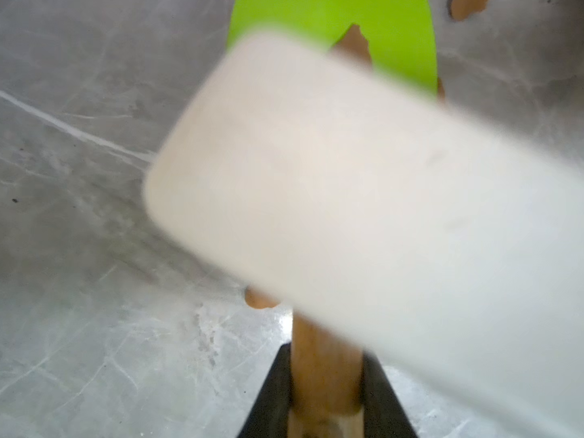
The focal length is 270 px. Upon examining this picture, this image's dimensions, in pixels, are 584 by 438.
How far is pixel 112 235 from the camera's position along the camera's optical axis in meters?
0.164

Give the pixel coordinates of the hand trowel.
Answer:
(315, 7)

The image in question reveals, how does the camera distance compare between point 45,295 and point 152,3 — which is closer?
point 152,3

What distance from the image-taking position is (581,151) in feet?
0.458

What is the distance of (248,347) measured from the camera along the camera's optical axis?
16.9cm

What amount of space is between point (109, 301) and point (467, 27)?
24.7 cm

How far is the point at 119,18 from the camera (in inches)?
5.80

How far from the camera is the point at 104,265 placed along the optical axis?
167mm

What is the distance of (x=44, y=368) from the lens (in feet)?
0.586

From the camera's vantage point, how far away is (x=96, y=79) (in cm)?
15.2

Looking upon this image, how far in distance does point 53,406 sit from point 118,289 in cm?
7.9

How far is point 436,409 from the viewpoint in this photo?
169 mm

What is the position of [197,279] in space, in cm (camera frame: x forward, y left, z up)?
(16.5, 5.3, -3.2)

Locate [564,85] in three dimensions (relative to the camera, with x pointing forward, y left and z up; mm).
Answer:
(135, -156, 72)

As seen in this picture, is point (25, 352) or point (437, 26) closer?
point (437, 26)

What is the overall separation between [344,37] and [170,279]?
0.481 feet

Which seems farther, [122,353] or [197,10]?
[122,353]

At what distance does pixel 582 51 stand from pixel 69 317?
326mm
